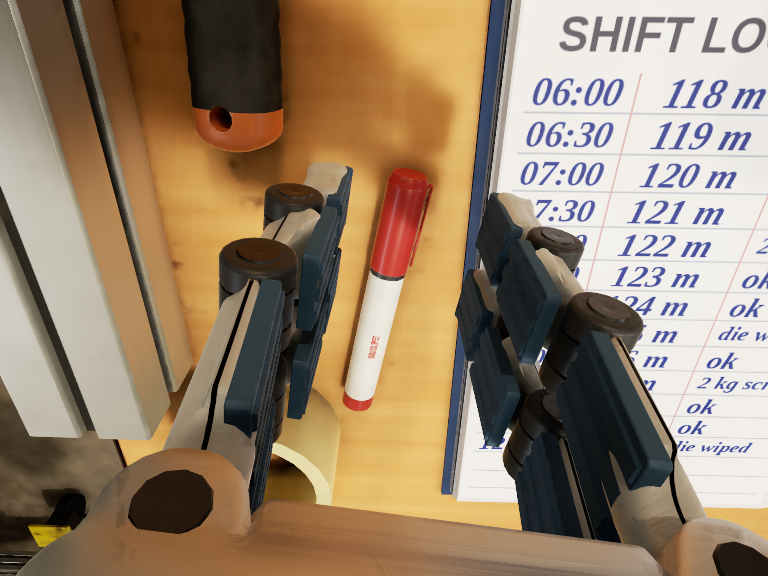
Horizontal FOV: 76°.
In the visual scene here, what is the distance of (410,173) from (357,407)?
0.133m

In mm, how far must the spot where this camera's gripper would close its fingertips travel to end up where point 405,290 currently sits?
104

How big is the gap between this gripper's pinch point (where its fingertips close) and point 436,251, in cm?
9.5

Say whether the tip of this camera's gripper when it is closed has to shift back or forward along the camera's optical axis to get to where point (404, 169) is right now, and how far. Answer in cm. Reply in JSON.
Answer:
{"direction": "forward", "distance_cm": 6.7}

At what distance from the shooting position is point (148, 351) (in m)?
0.225

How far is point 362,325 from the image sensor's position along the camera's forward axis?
0.247 m

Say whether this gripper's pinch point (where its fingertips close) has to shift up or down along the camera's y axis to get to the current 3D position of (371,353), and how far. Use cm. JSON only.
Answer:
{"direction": "down", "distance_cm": 3.7}

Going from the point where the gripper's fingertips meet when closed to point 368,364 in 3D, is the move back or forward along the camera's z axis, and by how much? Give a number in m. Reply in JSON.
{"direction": "forward", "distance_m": 0.108}

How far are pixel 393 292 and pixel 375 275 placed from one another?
1.2 cm

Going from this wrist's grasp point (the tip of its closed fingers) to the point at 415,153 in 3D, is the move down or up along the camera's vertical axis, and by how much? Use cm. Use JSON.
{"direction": "up", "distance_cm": 5.5}

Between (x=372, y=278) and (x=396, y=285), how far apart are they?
1.2 centimetres

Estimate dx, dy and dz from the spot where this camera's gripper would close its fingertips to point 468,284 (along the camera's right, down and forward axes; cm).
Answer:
(2.1, 0.3, 1.6)

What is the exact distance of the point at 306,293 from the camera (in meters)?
0.104

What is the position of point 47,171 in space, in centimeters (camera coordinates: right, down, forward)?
(-11.2, -3.9, 16.4)

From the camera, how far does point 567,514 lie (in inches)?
3.58

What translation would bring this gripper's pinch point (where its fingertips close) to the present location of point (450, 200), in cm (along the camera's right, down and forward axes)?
(2.3, -3.7, 7.9)

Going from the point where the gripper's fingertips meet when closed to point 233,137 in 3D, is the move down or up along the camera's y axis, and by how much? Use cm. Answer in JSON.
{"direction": "up", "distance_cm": 5.2}

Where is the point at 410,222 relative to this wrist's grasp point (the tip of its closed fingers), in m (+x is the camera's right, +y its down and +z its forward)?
(0.004, -0.025, 0.066)

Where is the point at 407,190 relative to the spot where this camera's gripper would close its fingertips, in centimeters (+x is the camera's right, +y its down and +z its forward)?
(0.2, -3.7, 5.8)

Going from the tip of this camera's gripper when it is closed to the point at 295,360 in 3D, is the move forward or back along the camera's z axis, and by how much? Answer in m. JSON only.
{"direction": "back", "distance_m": 0.034}
